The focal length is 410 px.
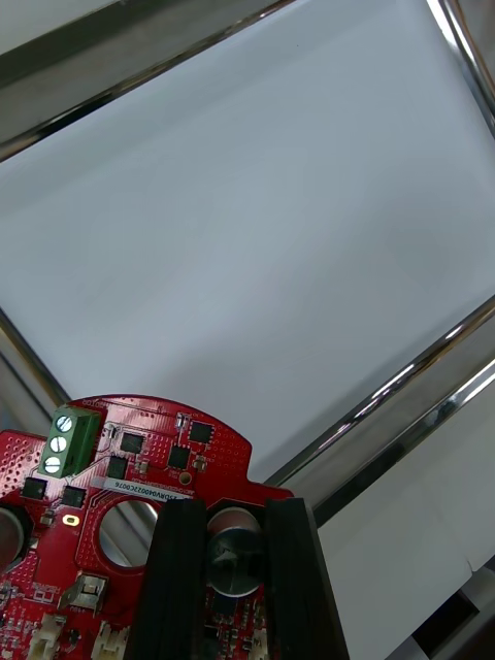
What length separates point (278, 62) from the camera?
0.735 feet

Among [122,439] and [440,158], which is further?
[440,158]

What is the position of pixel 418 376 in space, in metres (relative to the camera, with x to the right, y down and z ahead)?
(0.109, 0.034, 0.244)

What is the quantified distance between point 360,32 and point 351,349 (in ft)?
0.61

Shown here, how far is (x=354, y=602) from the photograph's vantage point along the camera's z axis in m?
0.25

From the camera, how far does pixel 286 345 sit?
23.1cm

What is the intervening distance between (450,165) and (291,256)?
4.82 inches

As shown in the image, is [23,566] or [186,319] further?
[186,319]

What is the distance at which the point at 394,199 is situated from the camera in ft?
0.80

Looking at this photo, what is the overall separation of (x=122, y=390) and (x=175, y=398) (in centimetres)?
2.8

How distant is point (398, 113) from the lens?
243 millimetres

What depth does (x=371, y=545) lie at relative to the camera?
0.828 ft

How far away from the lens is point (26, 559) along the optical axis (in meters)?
0.11

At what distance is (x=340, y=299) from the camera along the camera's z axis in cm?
23.8

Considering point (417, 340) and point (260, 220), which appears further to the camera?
point (417, 340)

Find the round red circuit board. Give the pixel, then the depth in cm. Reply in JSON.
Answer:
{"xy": [133, 485], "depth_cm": 11.2}

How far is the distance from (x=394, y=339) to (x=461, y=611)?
190mm

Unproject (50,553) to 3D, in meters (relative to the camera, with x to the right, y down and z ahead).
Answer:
(-0.051, 0.063, 0.109)
